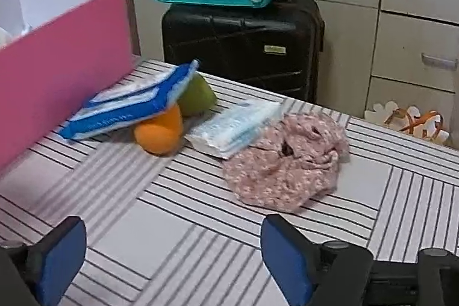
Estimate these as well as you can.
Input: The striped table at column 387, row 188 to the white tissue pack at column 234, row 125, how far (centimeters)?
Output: Around 14.4 centimeters.
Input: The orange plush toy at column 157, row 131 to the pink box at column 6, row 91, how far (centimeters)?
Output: Around 14.0 centimeters.
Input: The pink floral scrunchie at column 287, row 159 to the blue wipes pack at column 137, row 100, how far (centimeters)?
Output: Around 13.7 centimeters.
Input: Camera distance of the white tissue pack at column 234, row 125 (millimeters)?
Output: 384 millimeters or so.
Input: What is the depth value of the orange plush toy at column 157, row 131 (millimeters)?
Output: I'd say 388 millimeters.
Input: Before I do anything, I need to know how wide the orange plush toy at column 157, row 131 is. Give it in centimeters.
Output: Looks like 4.4 centimeters.
